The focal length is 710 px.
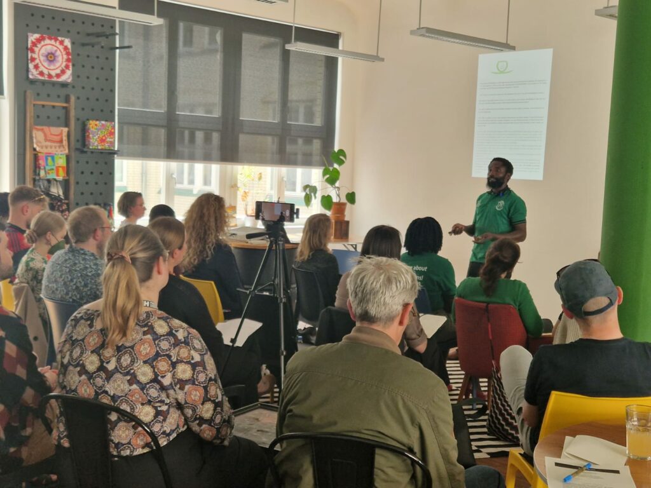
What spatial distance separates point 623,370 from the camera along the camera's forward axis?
2.08 meters

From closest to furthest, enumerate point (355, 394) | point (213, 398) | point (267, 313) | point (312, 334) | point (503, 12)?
point (355, 394) → point (213, 398) → point (267, 313) → point (312, 334) → point (503, 12)

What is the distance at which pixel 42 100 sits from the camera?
6.13 metres

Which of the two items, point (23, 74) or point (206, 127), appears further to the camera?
point (206, 127)

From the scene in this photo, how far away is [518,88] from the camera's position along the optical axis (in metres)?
6.91

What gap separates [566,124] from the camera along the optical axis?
6.47 metres

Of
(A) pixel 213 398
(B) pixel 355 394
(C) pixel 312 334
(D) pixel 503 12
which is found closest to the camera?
(B) pixel 355 394

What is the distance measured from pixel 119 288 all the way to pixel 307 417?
688mm

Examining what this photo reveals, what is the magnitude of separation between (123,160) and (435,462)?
6075mm

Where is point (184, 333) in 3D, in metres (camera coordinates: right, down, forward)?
(-0.41, 0.26, 2.06)

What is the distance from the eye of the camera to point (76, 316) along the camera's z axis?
2.13 metres

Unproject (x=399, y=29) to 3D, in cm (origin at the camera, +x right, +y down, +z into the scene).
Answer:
(86, -248, 820)

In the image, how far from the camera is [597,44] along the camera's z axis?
20.3ft

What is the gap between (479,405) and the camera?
14.3ft

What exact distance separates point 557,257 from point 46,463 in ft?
17.3

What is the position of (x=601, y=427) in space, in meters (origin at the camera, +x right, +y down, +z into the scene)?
(0.77, 0.51, 1.97)

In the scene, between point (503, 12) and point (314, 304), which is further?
point (503, 12)

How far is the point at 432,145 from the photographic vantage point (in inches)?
309

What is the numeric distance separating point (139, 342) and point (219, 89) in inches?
242

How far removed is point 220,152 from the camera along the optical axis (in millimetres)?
7891

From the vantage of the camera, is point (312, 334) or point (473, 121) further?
point (473, 121)

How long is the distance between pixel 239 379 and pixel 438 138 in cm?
494

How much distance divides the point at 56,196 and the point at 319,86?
369 cm
